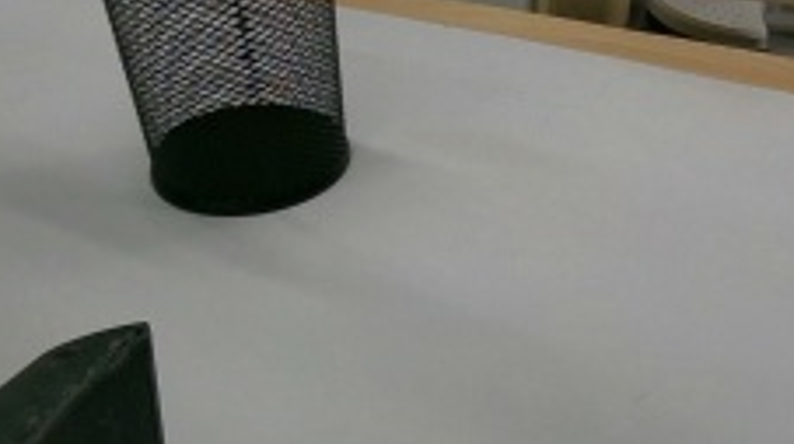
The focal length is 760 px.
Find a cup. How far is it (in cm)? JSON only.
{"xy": [222, 47], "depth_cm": 25.1}
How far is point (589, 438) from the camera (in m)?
0.20
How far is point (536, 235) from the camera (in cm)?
27.6
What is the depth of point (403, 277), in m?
0.26
